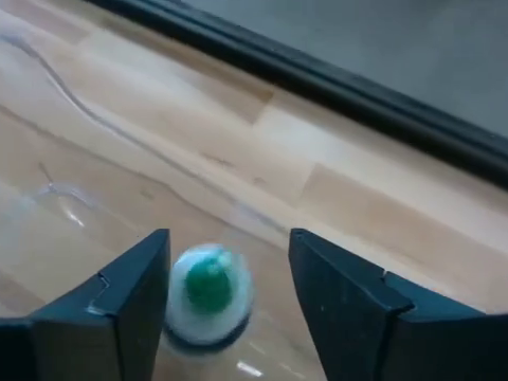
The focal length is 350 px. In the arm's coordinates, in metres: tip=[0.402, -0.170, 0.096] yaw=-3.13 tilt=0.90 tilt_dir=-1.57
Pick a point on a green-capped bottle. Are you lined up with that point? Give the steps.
Green-capped bottle: at (209, 288)
Spot straight below the gripper: (222, 314)
Error right in the picture ≈ -0.009 m
Error up in the picture ≈ -0.013 m (measured parallel to the ground, though from here the point appears above the landing spot)
Picture right, in the arm's axes = (cos(yaw), sin(yaw)) = (cos(-3.13), sin(-3.13)) = (-1.000, -0.012)
Picture up, in the arm's axes = (-sin(yaw), cos(yaw)) = (0.012, -1.000)
Move = error right × picture right + error up × picture up = -0.009 × (-1.000, -0.012) + (-0.013) × (0.012, -1.000) = (0.009, 0.013) m
Target = tip + move = (0.402, -0.170) + (0.009, 0.013) = (0.411, -0.157) m
Distance to move = √(0.009² + 0.013²) = 0.016 m
Lined up (within 0.02 m)? 0.016 < 0.02, so yes
